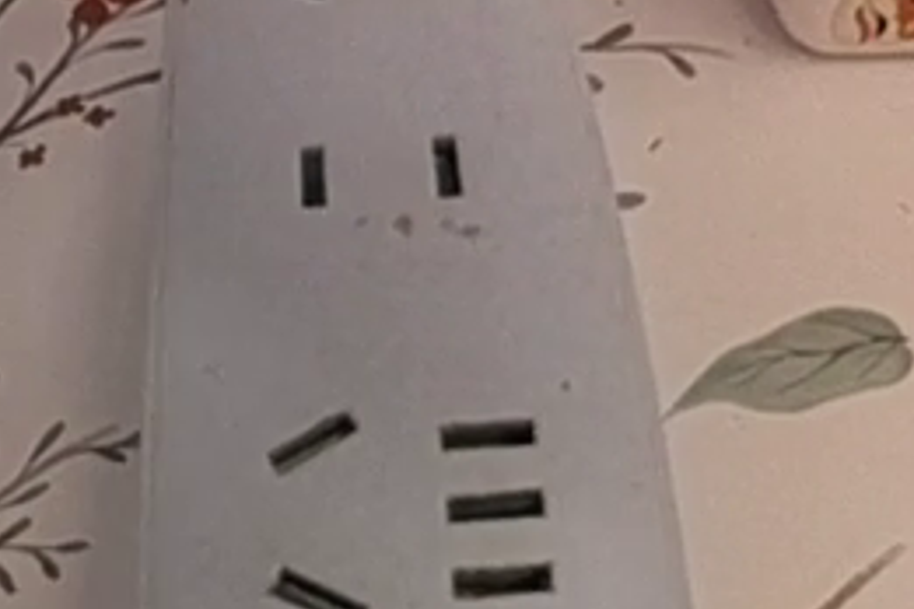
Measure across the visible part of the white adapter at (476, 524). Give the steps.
Actual span ≈ 4.2 cm
Edge pixels: (145, 524), (674, 524)
Apparent span = 674 - 145 = 529 px
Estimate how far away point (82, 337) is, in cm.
13.9
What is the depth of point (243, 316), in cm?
10.3
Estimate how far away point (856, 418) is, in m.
0.122
